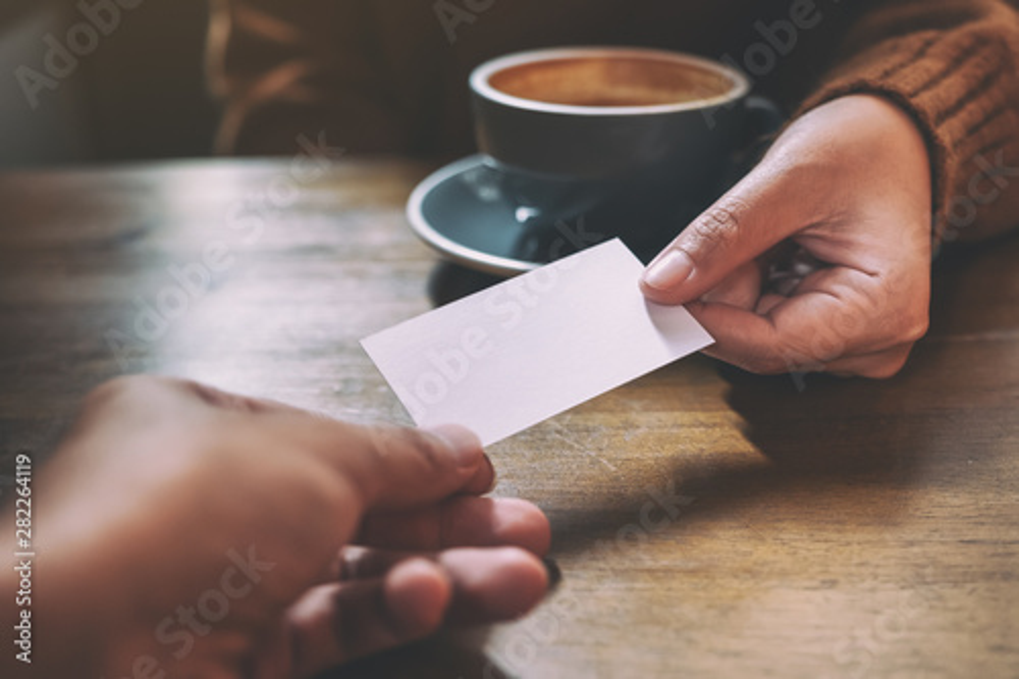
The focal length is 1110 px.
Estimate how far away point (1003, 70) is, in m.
0.426
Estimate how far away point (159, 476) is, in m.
0.251
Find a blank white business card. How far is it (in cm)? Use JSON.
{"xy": [532, 343], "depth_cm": 32.1}
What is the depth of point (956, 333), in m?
0.391
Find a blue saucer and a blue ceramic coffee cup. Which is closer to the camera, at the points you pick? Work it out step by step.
Blue saucer: pixel (475, 221), depth ~ 44.6 cm
Blue ceramic coffee cup: pixel (614, 133), depth ~ 38.3 cm
Compare the depths: 38.3 < 44.6
Closer: blue ceramic coffee cup
